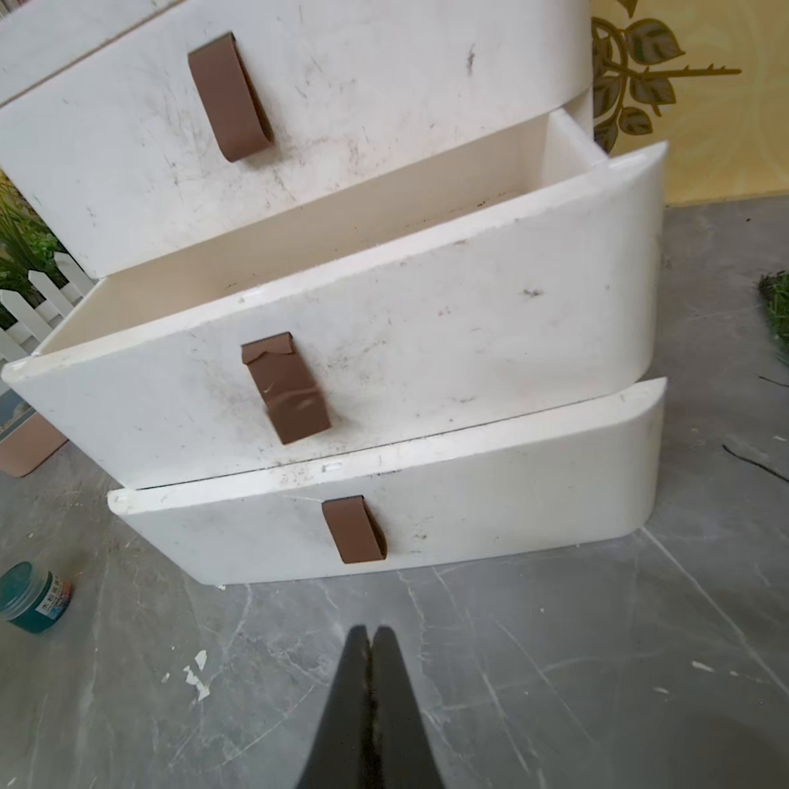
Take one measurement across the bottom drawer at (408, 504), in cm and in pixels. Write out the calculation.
Physical span ≈ 23.7 cm
Opposite edges: (166, 555), (658, 453)
Apparent span = √((658 − 166)² + (555 − 453)²) = 502 px
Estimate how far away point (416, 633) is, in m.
0.209
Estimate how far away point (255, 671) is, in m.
0.221
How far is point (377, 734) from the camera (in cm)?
6.6
